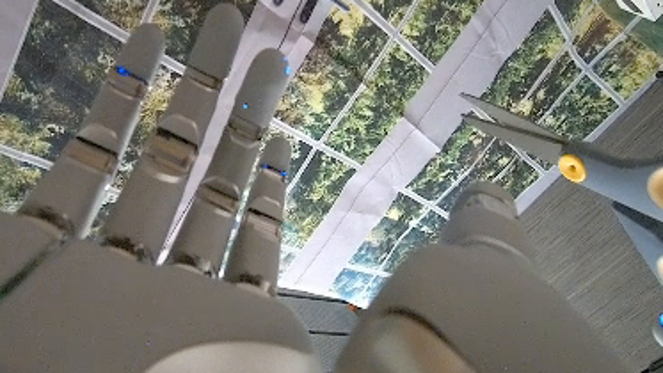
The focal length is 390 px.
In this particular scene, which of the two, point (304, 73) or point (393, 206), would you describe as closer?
point (304, 73)

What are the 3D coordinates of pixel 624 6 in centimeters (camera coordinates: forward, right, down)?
(89.2, 54.2, -32.2)

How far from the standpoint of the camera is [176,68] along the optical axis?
49.4cm

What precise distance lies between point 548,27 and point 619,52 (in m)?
0.247

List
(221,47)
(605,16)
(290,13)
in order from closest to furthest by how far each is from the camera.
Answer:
(221,47), (290,13), (605,16)

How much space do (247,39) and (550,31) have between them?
600mm

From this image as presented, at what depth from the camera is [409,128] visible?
2.521ft

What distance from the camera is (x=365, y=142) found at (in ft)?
2.394

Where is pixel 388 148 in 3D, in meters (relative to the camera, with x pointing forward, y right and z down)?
(0.769, 0.096, -0.066)

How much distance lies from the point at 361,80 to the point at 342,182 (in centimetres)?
18.3

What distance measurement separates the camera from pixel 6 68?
1.316 feet

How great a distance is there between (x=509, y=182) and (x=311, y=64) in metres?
0.654

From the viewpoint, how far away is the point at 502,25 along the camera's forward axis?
750mm

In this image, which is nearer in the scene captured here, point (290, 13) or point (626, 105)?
point (290, 13)

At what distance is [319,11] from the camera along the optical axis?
21.91 inches

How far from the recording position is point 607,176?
9.88 inches

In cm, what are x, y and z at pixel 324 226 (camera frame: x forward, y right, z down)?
(79.9, -2.0, 7.3)

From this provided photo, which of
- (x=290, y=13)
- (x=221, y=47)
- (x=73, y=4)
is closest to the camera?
(x=221, y=47)

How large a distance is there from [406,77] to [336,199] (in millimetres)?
235

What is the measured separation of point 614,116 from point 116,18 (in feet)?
3.537

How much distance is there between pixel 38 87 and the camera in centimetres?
42.6

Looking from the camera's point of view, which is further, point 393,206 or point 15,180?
point 393,206

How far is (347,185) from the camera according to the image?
768 mm
